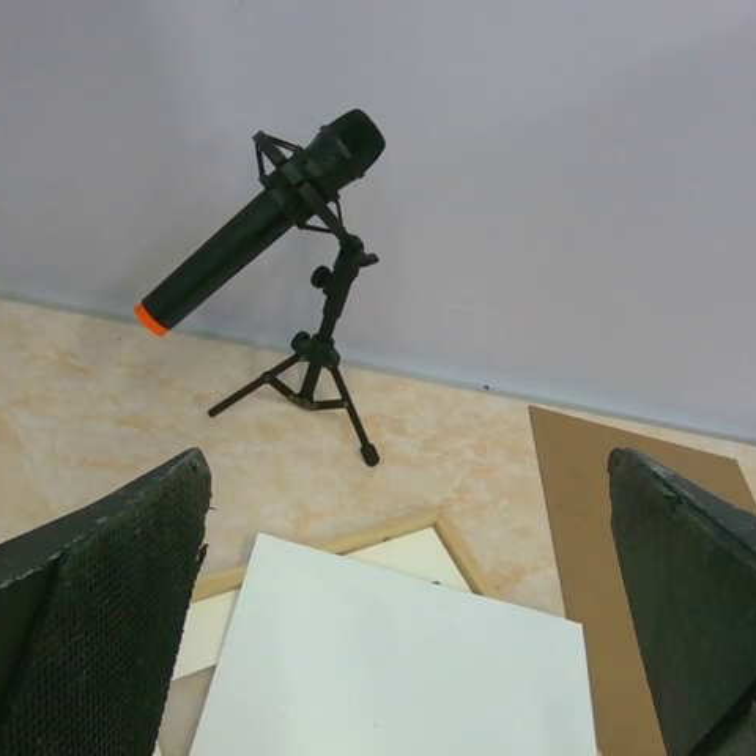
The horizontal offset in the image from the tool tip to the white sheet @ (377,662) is 0.026 m to the left.
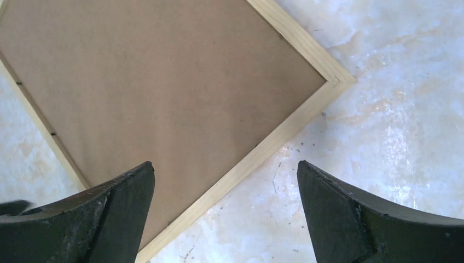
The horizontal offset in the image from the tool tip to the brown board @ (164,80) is 0.072 m to the left.
